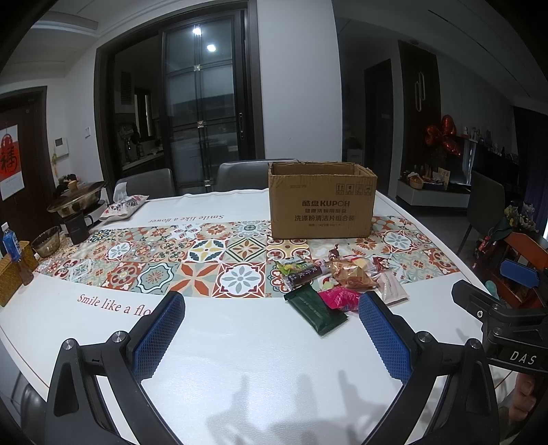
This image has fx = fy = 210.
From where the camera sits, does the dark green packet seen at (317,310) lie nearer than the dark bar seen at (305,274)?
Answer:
yes
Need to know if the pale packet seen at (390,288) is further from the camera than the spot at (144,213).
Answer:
no
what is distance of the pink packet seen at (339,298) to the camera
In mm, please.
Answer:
268 millimeters
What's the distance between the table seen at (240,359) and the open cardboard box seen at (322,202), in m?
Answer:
0.333 meters
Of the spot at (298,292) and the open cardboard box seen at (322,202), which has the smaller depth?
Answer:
the spot at (298,292)
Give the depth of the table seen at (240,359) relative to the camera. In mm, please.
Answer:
231 millimeters
